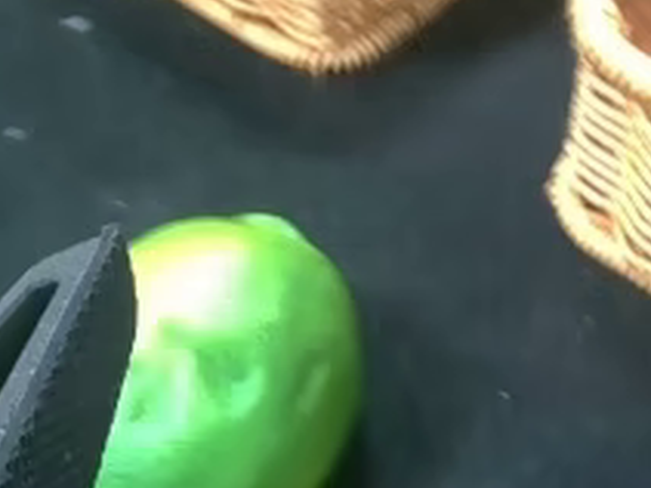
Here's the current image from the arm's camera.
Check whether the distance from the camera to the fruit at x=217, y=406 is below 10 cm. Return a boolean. False
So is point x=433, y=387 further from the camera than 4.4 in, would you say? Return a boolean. True
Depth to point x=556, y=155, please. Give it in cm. 29.4 cm
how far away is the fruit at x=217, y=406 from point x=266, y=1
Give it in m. 0.163 m
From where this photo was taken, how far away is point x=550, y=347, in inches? 10.1 in
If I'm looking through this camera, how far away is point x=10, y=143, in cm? 32.1 cm
